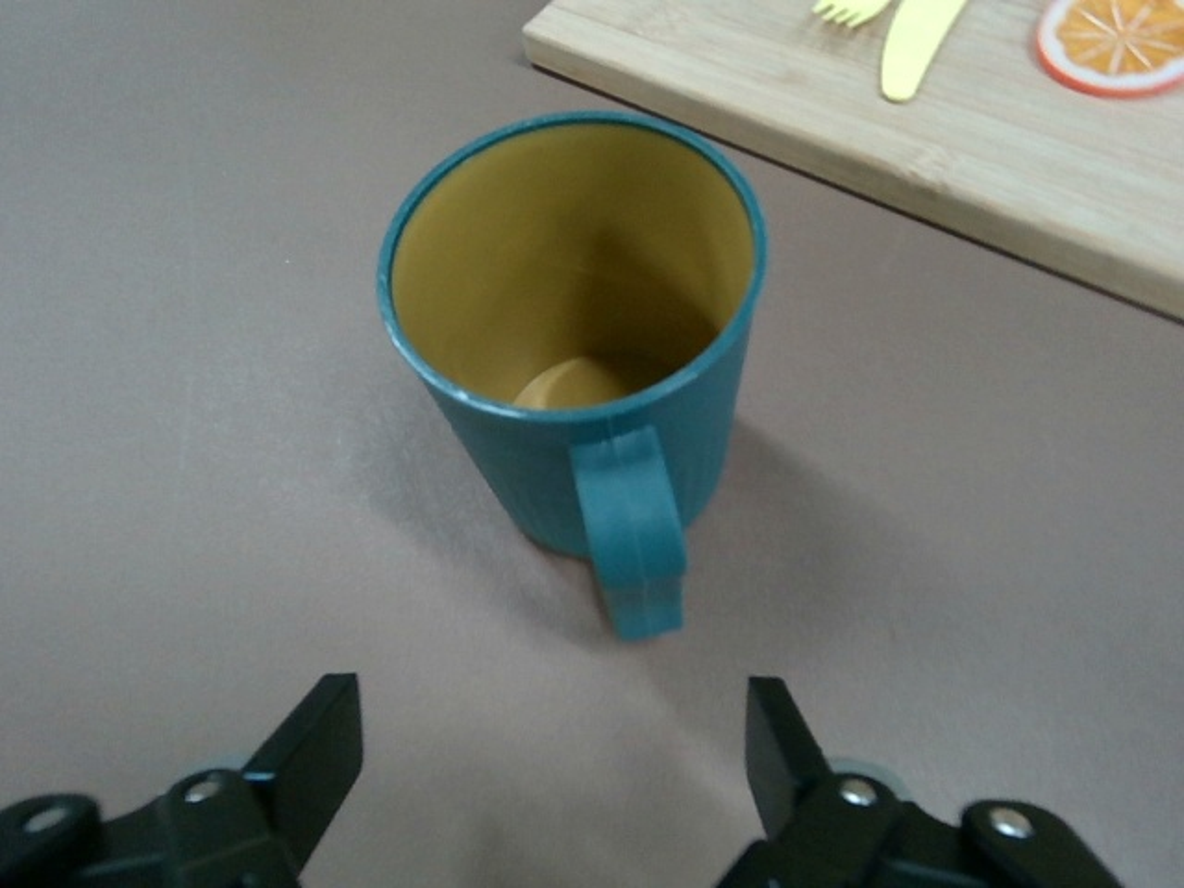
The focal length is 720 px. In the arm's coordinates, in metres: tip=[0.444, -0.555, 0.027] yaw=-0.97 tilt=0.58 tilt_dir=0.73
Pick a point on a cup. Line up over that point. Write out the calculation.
Cup: at (574, 267)
Spot straight below the gripper: (573, 741)
Error right in the picture ≈ 0.006 m
Error up in the picture ≈ 0.122 m
Picture right, in the arm's axes = (cos(yaw), sin(yaw)) = (cos(-0.97), sin(-0.97)) = (0.565, -0.825)
Picture up, in the arm's axes = (-sin(yaw), cos(yaw)) = (0.825, 0.565)
Move = error right * picture right + error up * picture up = 0.006 * (0.565, -0.825) + 0.122 * (0.825, 0.565) = (0.104, 0.064) m
Target = tip + move = (0.444, -0.555) + (0.104, 0.064) = (0.548, -0.491) m
Distance to move = sqrt(0.104^2 + 0.064^2) = 0.122 m
Lined up before moving (within 0.02 m)? 0.122 >= 0.02, so no
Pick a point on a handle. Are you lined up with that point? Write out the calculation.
Handle: at (622, 481)
Spot straight below the gripper: (573, 741)
Error right in the picture ≈ 0.020 m
Error up in the picture ≈ 0.036 m
Picture right, in the arm's axes = (cos(yaw), sin(yaw)) = (cos(-0.97), sin(-0.97)) = (0.565, -0.825)
Picture up, in the arm's axes = (-sin(yaw), cos(yaw)) = (0.825, 0.565)
Move = error right * picture right + error up * picture up = 0.020 * (0.565, -0.825) + 0.036 * (0.825, 0.565) = (0.041, 0.004) m
Target = tip + move = (0.444, -0.555) + (0.041, 0.004) = (0.485, -0.551) m
Distance to move = sqrt(0.041^2 + 0.004^2) = 0.041 m
Lined up (within 0.02 m)? 0.041 >= 0.02, so no
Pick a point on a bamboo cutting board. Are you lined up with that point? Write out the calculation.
Bamboo cutting board: at (1042, 171)
Spot straight below the gripper: (573, 741)
Error right in the picture ≈ 0.168 m
Error up in the picture ≈ 0.180 m
Picture right, in the arm's axes = (cos(yaw), sin(yaw)) = (cos(-0.97), sin(-0.97)) = (0.565, -0.825)
Picture up, in the arm's axes = (-sin(yaw), cos(yaw)) = (0.825, 0.565)
Move = error right * picture right + error up * picture up = 0.168 * (0.565, -0.825) + 0.180 * (0.825, 0.565) = (0.243, -0.037) m
Target = tip + move = (0.444, -0.555) + (0.243, -0.037) = (0.687, -0.592) m
Distance to move = sqrt(0.243^2 + (-0.037)^2) = 0.246 m
Lined up (within 0.02 m)? 0.246 >= 0.02, so no
